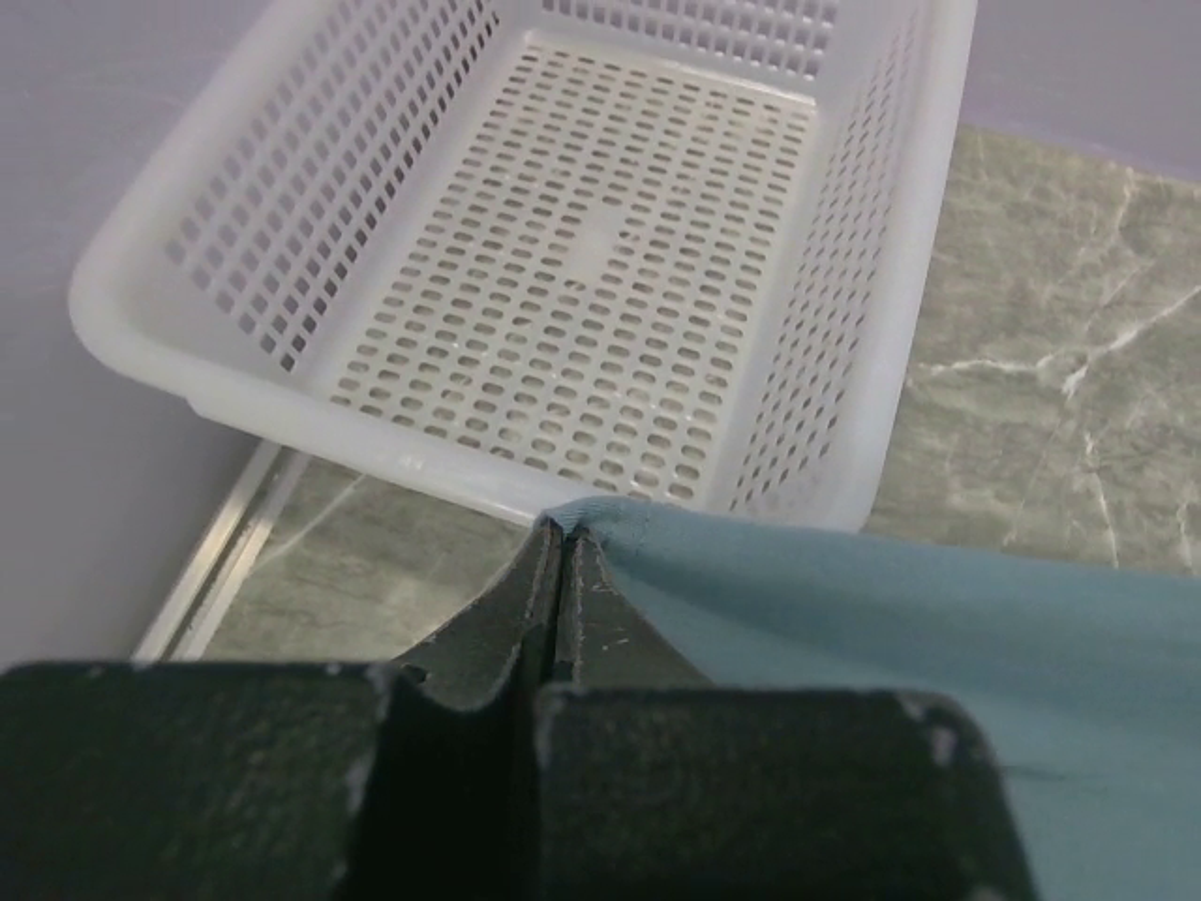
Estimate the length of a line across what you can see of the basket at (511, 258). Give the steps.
True size ≈ 27.8 cm
Edges: (92, 245), (926, 265)
Size in the image = √((926 − 92)² + (265 − 245)²) = 834 px
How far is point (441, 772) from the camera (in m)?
0.048
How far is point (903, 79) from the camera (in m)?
0.314
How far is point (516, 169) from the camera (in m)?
0.388
